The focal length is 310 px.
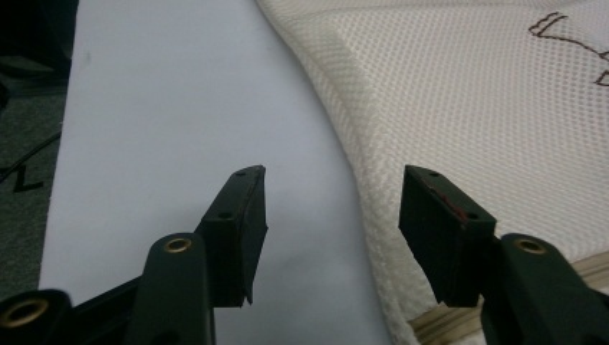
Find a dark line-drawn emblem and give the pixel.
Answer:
(575, 38)

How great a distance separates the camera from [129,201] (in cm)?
13.5

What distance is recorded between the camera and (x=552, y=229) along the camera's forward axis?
142 millimetres

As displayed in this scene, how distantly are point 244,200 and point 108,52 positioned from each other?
180 mm

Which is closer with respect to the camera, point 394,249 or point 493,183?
point 394,249

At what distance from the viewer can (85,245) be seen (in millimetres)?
123

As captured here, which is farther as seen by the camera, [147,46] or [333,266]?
[147,46]

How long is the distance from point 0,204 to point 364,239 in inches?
41.89

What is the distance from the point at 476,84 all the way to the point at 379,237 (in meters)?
0.137

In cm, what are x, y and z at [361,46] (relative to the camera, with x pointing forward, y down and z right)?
(20.1, -8.1, 3.7)

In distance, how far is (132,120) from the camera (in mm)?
163

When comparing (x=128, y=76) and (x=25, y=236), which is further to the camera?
(x=25, y=236)

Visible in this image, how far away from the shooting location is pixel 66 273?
116 mm

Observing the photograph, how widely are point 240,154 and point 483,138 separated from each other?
0.439 feet

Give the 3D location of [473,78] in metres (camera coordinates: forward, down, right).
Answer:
(0.204, -0.062, 0.111)

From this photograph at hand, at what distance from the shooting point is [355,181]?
149mm

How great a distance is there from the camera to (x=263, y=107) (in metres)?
0.175

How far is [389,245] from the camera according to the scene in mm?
124
